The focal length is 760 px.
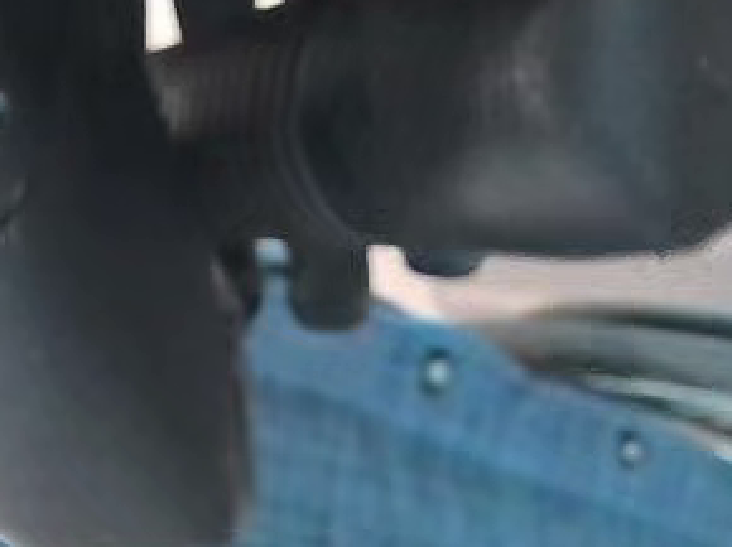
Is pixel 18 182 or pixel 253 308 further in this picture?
pixel 253 308

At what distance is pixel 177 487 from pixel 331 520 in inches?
5.21

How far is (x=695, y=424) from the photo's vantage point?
311mm

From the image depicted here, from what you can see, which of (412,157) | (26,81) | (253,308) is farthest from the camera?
(253,308)

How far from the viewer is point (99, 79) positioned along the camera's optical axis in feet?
0.202

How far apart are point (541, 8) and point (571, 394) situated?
0.222 meters

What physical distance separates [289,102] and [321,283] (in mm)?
40

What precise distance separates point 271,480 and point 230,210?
127 mm

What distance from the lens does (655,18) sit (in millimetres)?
65

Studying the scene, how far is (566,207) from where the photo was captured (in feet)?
0.227

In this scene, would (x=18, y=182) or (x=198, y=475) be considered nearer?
(x=18, y=182)

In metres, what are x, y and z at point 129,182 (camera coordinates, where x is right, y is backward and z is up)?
(-0.021, -0.065, 0.008)

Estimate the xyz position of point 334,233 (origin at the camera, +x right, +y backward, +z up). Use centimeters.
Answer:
(-0.4, -8.4, 0.4)

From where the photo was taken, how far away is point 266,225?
8.4 cm

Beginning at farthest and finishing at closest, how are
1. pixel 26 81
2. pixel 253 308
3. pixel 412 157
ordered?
pixel 253 308, pixel 412 157, pixel 26 81

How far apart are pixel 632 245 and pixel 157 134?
4.4 centimetres

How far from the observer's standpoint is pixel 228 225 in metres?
0.084

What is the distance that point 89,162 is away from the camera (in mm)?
59

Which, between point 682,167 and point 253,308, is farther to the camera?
point 253,308

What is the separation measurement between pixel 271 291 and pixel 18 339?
5.40 inches

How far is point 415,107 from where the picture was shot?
71mm

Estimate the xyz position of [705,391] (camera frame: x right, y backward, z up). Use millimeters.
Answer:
(118, -305, -41)

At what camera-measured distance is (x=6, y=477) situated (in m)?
0.071
